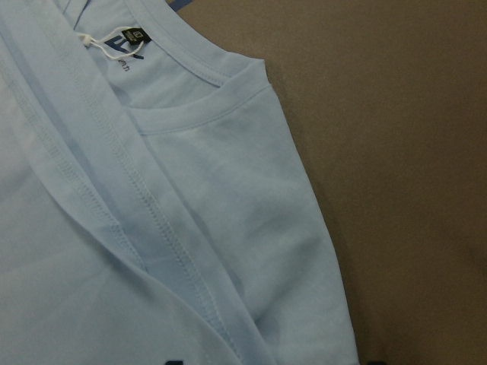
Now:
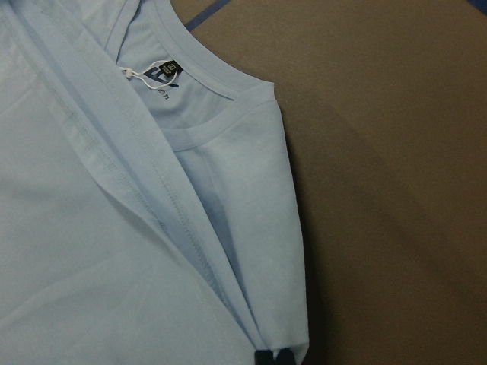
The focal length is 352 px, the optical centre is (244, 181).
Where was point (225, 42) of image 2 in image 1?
[207, 14]
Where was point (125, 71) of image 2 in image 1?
[82, 38]
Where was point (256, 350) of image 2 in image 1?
out of view
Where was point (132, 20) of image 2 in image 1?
out of view
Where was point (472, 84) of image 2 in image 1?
out of view
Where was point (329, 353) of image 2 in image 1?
out of view
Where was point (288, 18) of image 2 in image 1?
out of view
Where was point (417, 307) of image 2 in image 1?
out of view
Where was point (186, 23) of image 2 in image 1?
out of view
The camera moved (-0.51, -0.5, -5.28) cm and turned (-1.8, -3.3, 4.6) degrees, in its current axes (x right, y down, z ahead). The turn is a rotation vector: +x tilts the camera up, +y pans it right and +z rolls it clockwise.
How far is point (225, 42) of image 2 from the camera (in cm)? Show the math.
In image 1: (207, 14)
Lens distortion: small
Without the rotation = (207, 14) rotated by (1.8, 3.3, -4.6) degrees = (213, 4)
Shift in y = 4 − 42 = -38 px
Pixels from centre = 4 − 181 = -177 px
Depth = (focal length × move down − pixels from centre × move ahead) / shift = (352 × (-0.5) − (-177) × (-5.28)) / (-38) = (-176 − 934.56) / (-38) = -1110.56 / (-38) = 29.2 cm
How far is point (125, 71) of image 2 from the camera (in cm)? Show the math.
In image 1: (82, 38)
Lens distortion: small
Without the rotation = (82, 38) rotated by (1.8, 3.3, -4.6) degrees = (93, 41)
Shift in x = 93 − 125 = -32 px
Pixels from centre = 93 − 244 = -151 px
Depth = (focal length × move right − pixels from centre × move ahead) / shift = (352 × (-0.51) − (-151) × (-5.28)) / (-32) = (-179.52 − 797.28) / (-32) = -976.8 / (-32) = 30.5 cm
